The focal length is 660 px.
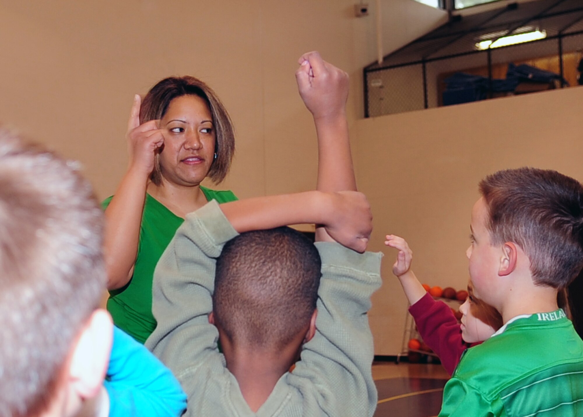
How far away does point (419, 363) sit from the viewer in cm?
848

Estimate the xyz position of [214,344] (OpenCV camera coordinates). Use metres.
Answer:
(-0.12, 0.21, 1.04)

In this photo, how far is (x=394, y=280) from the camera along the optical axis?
906cm

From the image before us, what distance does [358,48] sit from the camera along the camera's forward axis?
9742mm

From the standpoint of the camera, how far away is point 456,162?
8.80 meters

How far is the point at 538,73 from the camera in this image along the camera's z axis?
844cm

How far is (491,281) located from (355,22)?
29.2ft

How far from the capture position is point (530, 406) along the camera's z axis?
4.09 feet

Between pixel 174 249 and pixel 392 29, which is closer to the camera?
pixel 174 249

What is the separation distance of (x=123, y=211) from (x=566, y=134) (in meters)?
7.60

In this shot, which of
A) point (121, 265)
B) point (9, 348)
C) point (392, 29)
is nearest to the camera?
point (9, 348)

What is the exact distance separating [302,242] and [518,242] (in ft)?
1.86

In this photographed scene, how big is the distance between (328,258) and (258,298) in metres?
0.14

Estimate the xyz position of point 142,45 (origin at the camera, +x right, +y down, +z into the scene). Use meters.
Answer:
(-1.55, -1.69, 6.86)

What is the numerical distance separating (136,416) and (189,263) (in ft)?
1.08

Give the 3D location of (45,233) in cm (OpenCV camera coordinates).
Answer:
(-17, 2, 46)

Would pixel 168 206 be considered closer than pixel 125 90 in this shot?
Yes

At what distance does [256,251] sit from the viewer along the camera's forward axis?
1.03 meters

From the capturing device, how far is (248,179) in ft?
26.3

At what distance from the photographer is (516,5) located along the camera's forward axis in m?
9.64

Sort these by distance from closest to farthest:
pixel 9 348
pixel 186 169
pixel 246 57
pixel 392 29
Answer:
pixel 9 348
pixel 186 169
pixel 246 57
pixel 392 29

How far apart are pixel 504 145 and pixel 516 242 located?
7528 mm

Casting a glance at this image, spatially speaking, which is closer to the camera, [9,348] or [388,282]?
[9,348]
